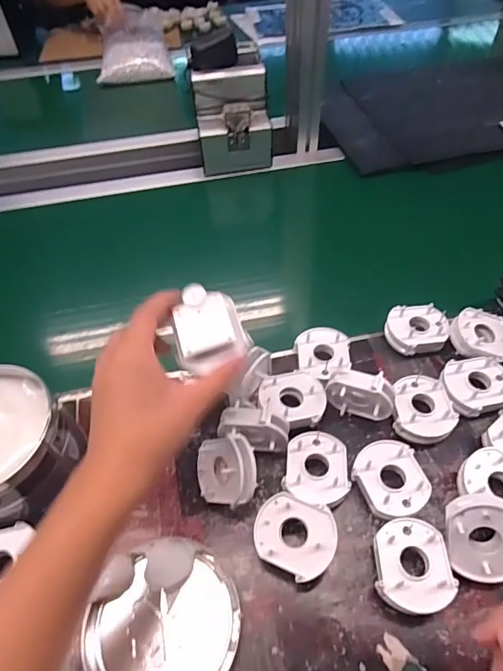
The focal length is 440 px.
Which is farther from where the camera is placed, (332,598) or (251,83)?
(251,83)

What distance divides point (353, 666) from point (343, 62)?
1.183m

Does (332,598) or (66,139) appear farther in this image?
(66,139)

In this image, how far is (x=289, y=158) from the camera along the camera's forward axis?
2.739 feet

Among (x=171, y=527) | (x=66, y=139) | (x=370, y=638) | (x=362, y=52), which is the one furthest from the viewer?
(x=66, y=139)

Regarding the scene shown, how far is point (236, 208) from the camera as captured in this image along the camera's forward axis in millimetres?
905

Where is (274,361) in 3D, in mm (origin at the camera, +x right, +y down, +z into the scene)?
(29, 32, 541)

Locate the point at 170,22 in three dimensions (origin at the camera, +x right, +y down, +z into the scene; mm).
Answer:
(-236, -907, 1271)

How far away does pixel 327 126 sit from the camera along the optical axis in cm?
85.9

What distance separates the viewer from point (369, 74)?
998 millimetres

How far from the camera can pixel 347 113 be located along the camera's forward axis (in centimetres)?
88.5

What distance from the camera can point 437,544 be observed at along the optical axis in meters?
0.374

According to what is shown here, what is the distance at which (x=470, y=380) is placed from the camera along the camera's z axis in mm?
484

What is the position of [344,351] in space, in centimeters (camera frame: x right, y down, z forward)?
(10.6, 1.8, 50.3)

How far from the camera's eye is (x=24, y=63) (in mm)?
1217

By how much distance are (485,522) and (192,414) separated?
0.259 meters

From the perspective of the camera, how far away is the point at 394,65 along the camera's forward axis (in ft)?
3.321

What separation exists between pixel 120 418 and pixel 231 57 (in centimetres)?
69.2

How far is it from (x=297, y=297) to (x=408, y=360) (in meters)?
0.577

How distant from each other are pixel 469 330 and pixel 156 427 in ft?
1.225

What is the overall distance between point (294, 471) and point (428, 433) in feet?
0.468

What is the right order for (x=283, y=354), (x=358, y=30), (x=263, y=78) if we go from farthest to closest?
(x=358, y=30), (x=263, y=78), (x=283, y=354)

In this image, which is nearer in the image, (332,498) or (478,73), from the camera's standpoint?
(332,498)
